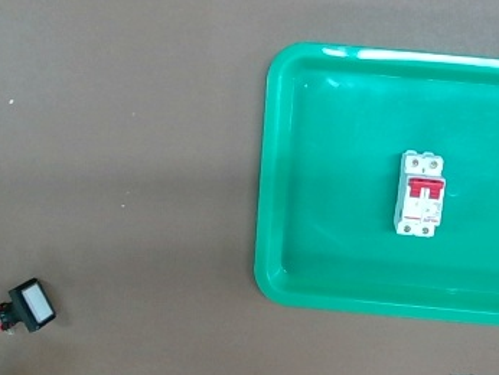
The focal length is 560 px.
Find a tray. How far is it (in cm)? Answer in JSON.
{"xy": [289, 267], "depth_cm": 59.2}
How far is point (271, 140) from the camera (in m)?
0.549
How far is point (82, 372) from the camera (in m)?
0.622
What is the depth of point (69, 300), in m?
0.610
